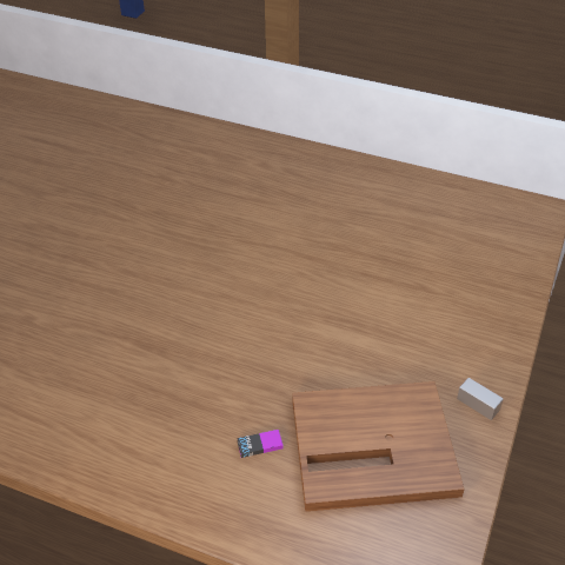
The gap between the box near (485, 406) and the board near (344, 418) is 2.7 centimeters.
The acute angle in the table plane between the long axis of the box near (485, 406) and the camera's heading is 48 deg.
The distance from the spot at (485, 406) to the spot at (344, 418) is 18.2 centimeters.
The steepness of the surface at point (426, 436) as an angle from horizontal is 0 deg.
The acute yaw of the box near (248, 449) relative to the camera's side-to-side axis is 14 deg.
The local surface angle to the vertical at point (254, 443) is 90 deg.
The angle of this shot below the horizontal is 45 deg.
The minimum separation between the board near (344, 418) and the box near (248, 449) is 1.9 centimeters.
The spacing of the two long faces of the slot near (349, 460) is 2.3 centimeters.
